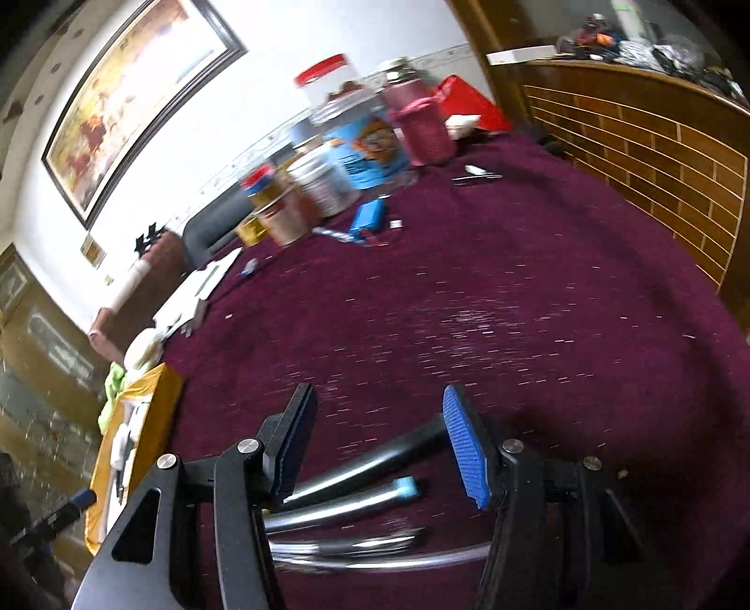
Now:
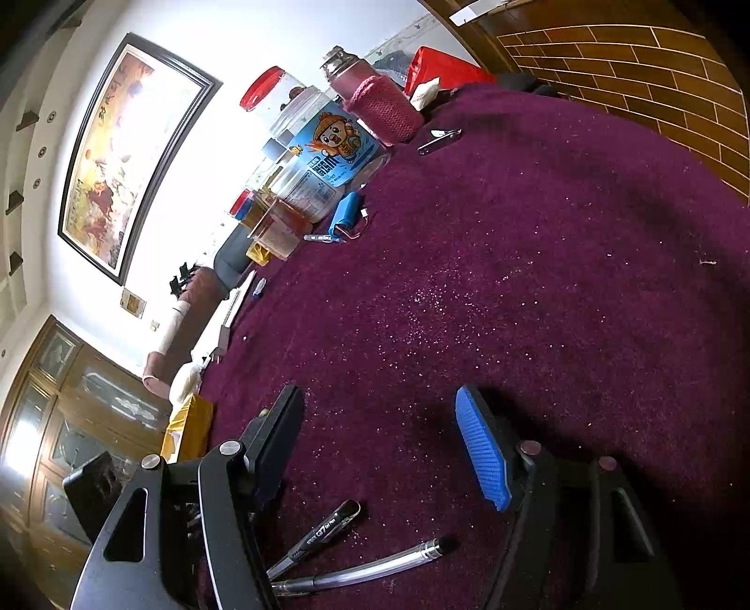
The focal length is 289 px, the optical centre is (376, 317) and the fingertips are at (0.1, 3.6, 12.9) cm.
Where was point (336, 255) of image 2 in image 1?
[358, 257]
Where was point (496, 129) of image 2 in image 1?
[536, 187]
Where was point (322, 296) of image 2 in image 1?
[341, 294]
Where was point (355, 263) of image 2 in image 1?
[383, 270]
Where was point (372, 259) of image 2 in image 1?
[405, 271]
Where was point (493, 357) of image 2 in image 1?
[533, 378]
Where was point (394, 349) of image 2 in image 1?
[437, 360]
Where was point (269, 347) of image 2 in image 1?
[267, 333]
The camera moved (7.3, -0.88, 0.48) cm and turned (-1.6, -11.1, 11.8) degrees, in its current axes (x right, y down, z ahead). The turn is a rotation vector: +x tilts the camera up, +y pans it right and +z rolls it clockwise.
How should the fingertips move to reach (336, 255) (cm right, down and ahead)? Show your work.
Match in image 1: (358, 257)
Lens distortion: small
With the camera's turn undone = (358, 257) rotated by (1.6, 11.1, -11.8) degrees = (401, 248)
Shift in x = 401 − 336 = 65 px
Pixels from centre = 401 − 376 = 25 px
Depth = (focal length × move right − pixels from centre × move ahead) / shift = (289 × 7.3 − 25 × 0.48) / 65 = (2109.7 − 12) / 65 = 2097.7 / 65 = 32.3 cm
Right of the camera = (x − centre x) × depth / focal length = (336 − 376) × 32.3 / 289 = -4.5 cm
Down from the camera = (y − centre y) × depth / focal length = (255 − 317) × 32.3 / 289 = -6.9 cm
From the fingertips = (right, down, depth) − fingertips = (-4.5, -6.9, 32.3) − (0.1, 3.6, 12.9) = (-4.6, -10.5, 19.4) cm
If I closed now, would that point be between the fingertips? no
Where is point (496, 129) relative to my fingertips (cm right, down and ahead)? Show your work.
Match in image 1: (536, 187)
Lens distortion: too large to triangulate
Depth ≈ 21.1 cm
Right of the camera ≈ 11.2 cm
Down from the camera ≈ -17.6 cm
From the fingertips = (right, down, depth) − fingertips = (11.2, -17.6, 21.1) − (0.1, 3.6, 12.9) = (11.1, -21.2, 8.2) cm
If I closed now, would that point be between the fingertips? no
